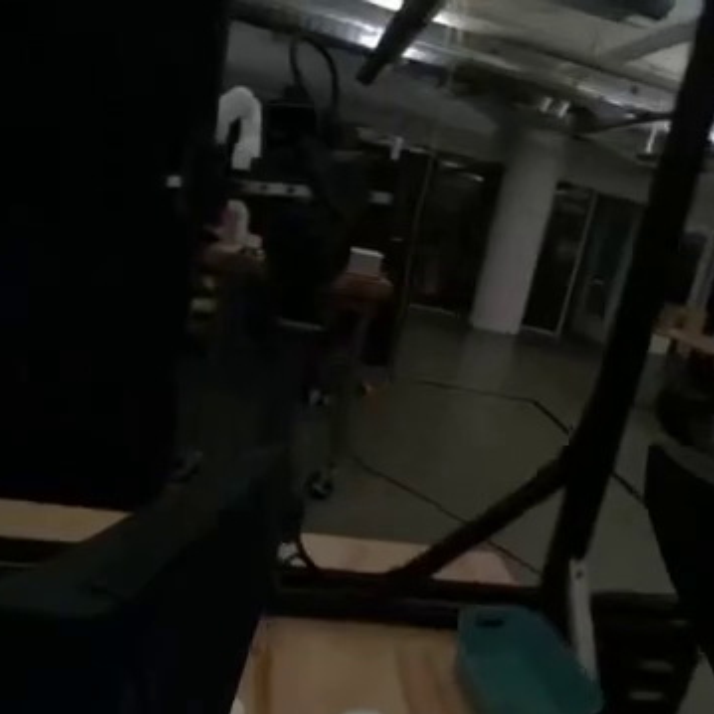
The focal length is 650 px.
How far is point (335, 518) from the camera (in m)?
2.593
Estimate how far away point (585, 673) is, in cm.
62.6
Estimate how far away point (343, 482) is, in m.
2.923
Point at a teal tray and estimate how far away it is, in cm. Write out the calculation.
Position in the image: (522, 677)
Endpoints: (458, 661), (575, 661)
Size in pixels = 575 - 458 = 117 px
Physical size ≈ 11.9 cm
Depth = focal length * physical size / size in pixels = 650 * 11.9 / 117 = 66.1 cm
